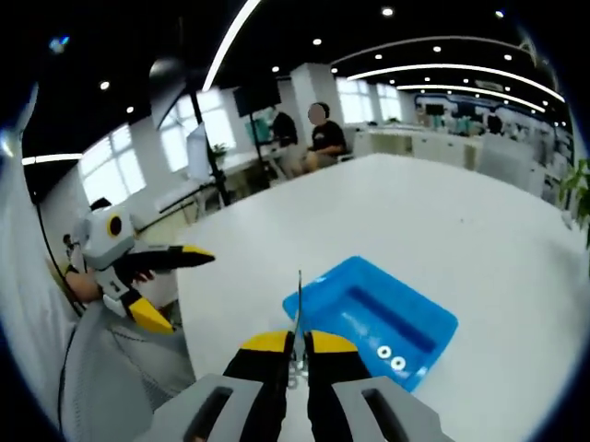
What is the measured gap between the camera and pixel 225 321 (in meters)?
0.269

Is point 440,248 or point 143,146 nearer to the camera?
point 440,248

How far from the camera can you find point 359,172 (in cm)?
77.9

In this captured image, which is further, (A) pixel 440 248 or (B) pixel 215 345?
(A) pixel 440 248

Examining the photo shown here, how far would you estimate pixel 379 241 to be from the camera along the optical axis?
0.363 meters

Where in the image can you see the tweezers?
(299,309)

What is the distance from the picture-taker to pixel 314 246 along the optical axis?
0.396 m

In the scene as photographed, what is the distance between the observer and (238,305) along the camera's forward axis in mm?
296

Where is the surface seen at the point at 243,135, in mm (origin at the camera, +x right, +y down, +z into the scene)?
(-1112, -2064, 3561)

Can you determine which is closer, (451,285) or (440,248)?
(451,285)

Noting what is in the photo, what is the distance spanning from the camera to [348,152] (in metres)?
2.026

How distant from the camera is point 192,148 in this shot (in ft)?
2.498

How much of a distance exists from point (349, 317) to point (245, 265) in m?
0.235

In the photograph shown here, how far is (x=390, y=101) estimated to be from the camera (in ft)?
14.914

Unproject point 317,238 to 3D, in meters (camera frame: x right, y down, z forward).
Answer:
(0.043, 0.008, 0.416)

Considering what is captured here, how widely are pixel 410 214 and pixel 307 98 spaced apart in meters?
3.715

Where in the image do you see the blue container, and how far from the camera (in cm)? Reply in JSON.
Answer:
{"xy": [369, 318], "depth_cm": 22.7}

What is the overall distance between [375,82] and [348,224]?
6.256 metres

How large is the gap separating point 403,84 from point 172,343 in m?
7.283
